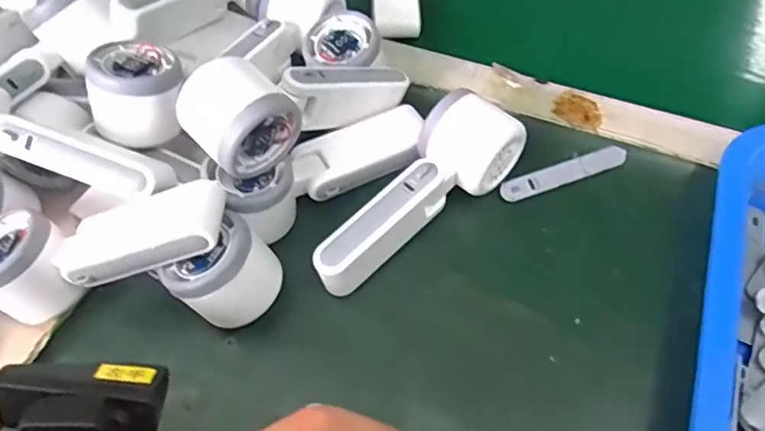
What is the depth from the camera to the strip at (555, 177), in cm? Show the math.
Edge pixels: (499, 195), (626, 151)
Actual size parallel to the image plane ≈ 9.5 cm
Apparent size = sqrt((626 - 499)^2 + (195 - 151)^2) = 134 px
Focal length ≈ 580 px
Depth = focal length * actual size / apparent size = 580 * 9.5 / 134 = 41.1 cm
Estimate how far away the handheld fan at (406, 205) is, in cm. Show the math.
Edge pixels: (494, 104), (334, 296)
Actual size parallel to the image plane ≈ 16.4 cm
Apparent size = sqrt((494 - 334)^2 + (296 - 104)^2) = 250 px
Depth = focal length * actual size / apparent size = 580 * 16.4 / 250 = 38.0 cm
